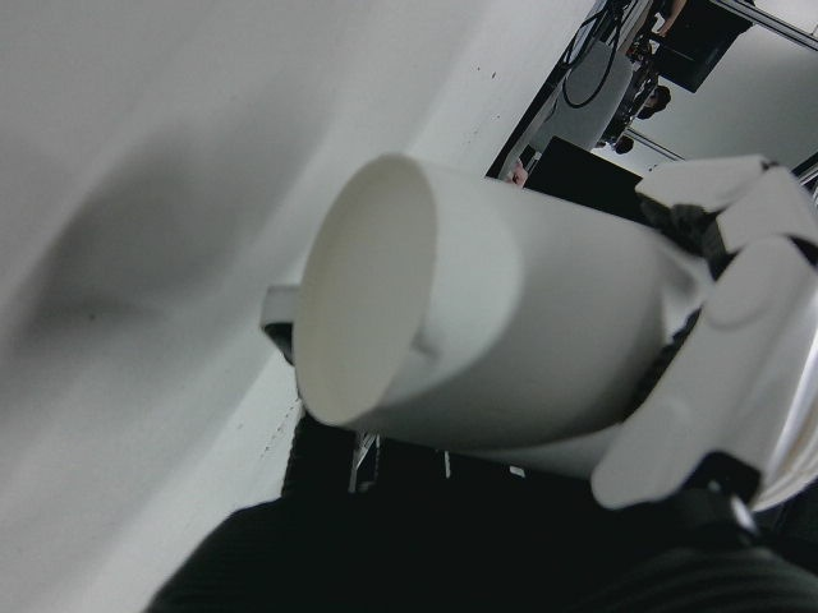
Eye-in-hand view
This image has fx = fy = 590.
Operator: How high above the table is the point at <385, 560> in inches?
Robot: 3.0
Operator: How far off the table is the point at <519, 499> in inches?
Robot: 3.6
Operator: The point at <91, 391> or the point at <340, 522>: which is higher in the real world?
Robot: point at <340, 522>
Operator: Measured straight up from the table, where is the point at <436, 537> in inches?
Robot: 3.2
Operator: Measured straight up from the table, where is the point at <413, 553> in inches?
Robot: 3.2
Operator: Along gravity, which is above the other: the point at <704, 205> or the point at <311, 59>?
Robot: point at <704, 205>
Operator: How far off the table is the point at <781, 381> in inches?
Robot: 4.4
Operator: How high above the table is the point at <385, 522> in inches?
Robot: 2.9
